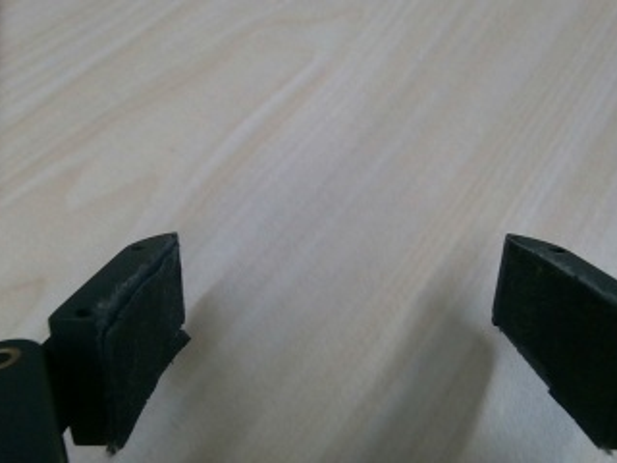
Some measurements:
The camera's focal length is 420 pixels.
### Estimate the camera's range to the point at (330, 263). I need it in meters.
0.117 meters or so.

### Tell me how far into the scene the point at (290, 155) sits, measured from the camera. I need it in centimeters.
Approximately 13.3 centimeters.

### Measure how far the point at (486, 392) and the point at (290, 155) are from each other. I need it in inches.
approx 3.4 inches

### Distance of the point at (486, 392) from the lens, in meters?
Close to 0.103 meters.

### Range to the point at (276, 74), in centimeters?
It's roughly 14.8 centimeters from the lens.

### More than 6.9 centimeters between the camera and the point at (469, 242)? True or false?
true

